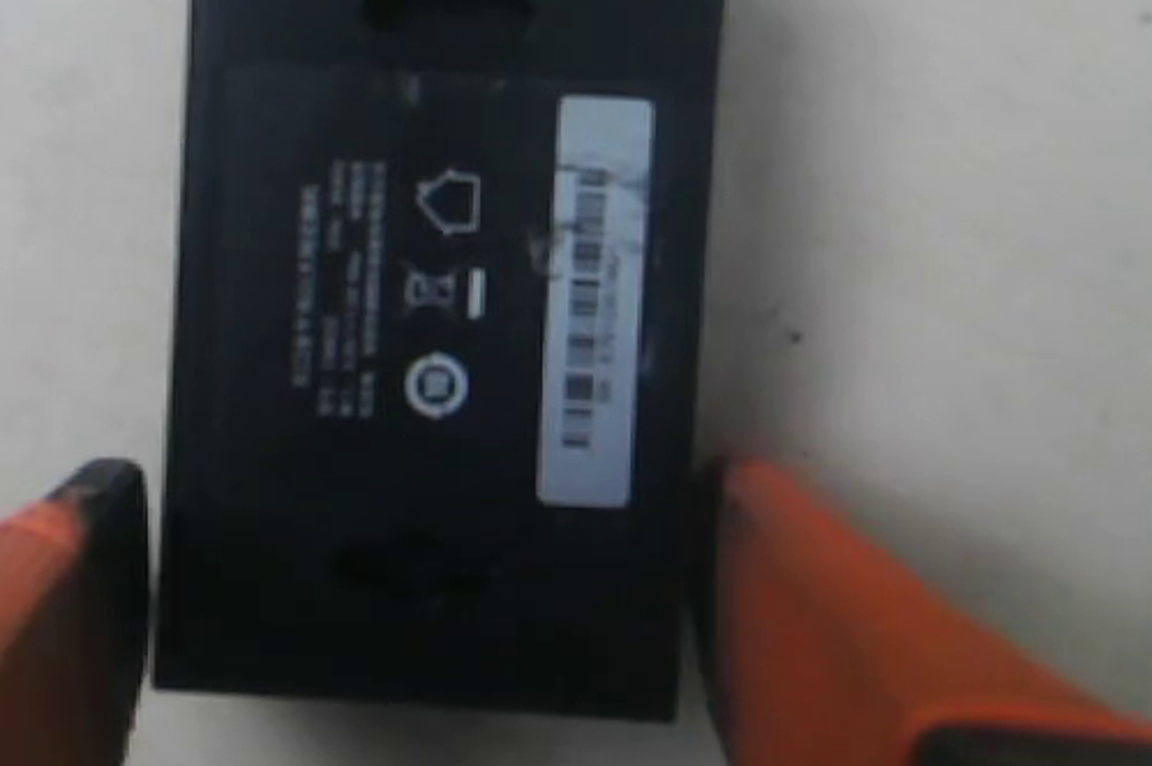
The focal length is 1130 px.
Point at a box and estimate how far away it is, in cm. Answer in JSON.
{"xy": [451, 91], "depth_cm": 10.9}
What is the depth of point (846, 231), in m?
0.13
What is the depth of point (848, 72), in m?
0.13
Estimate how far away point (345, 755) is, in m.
0.14
